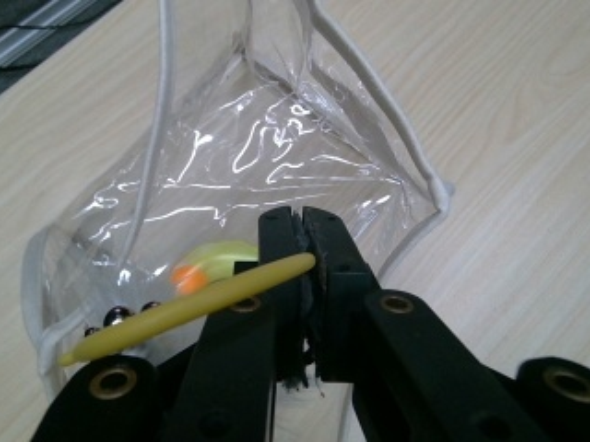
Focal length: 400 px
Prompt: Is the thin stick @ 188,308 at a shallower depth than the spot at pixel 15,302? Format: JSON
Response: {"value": true}

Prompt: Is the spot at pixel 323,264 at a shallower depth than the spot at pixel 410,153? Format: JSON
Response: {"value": true}

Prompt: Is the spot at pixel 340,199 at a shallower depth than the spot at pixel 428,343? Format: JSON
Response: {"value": false}

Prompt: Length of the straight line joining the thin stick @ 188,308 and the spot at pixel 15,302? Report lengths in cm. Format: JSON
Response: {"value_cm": 32.8}

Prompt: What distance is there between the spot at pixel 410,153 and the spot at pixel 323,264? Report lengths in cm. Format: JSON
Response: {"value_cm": 10.2}

